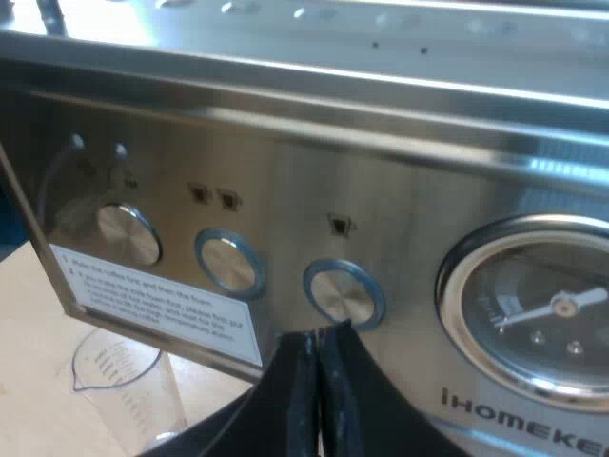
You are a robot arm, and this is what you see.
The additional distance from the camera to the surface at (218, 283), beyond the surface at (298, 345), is 4 centimeters.
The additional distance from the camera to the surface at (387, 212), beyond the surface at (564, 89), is 2 centimeters.
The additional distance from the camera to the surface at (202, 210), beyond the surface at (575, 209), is 4 centimeters.
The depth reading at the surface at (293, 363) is 10 centimeters.
